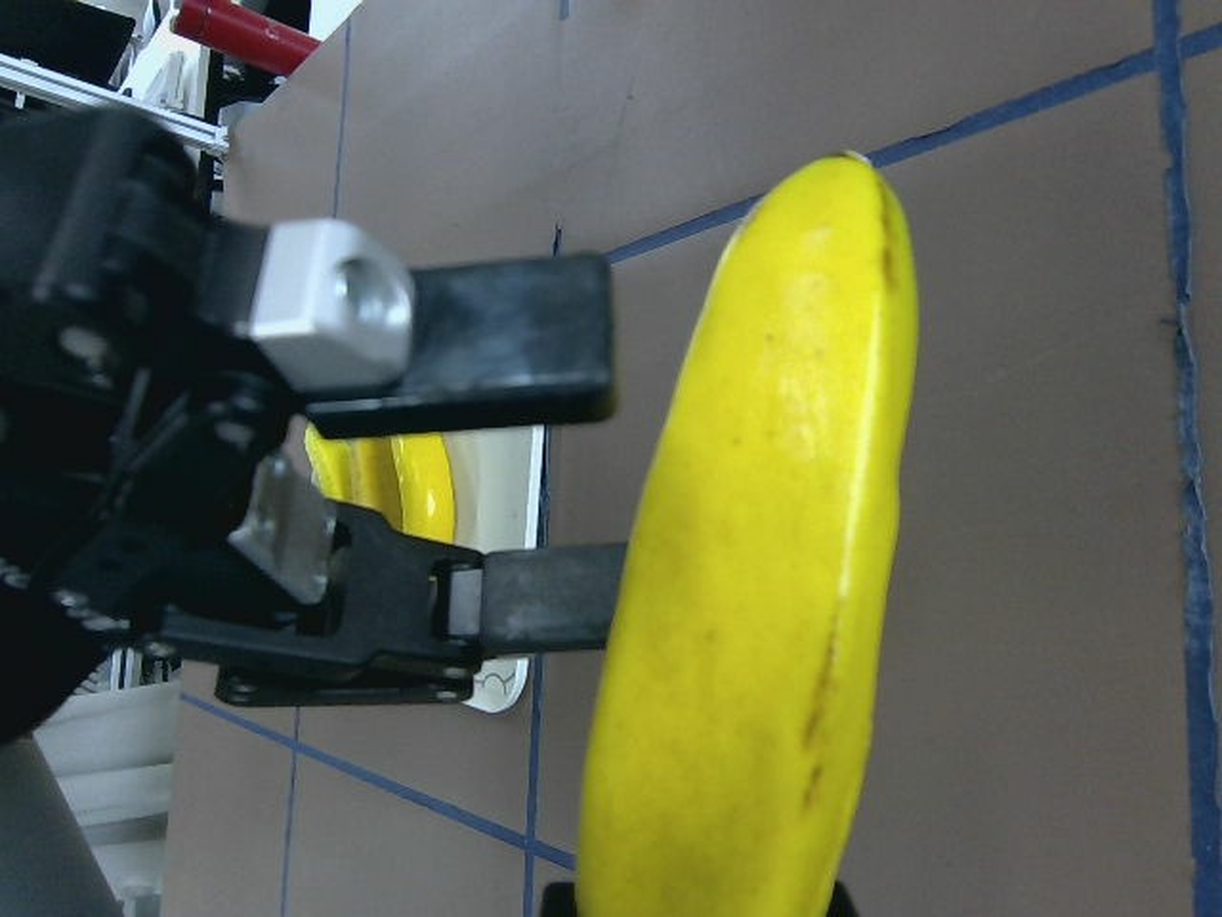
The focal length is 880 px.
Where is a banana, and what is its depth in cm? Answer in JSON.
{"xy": [728, 753], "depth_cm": 11.8}
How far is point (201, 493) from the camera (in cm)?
14.1
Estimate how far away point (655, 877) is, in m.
0.122
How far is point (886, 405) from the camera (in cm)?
12.2
